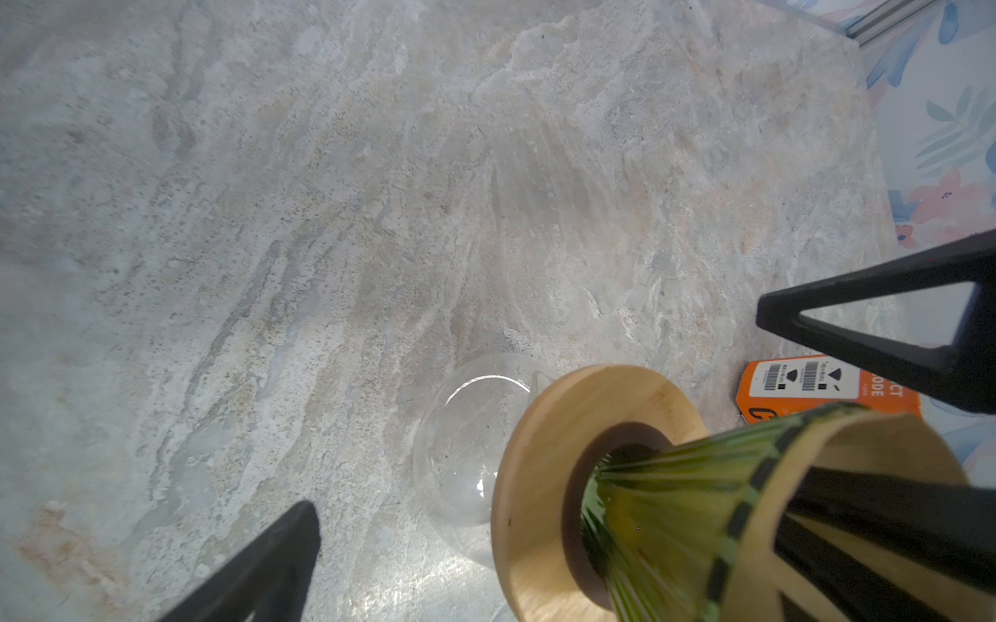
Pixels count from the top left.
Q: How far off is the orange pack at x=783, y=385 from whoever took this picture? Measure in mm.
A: 309
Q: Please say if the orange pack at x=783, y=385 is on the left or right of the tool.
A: right
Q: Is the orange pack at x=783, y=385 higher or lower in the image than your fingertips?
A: higher
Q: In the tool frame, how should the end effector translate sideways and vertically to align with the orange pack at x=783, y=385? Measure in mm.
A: right: 263 and down: 101
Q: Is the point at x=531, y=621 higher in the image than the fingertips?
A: no
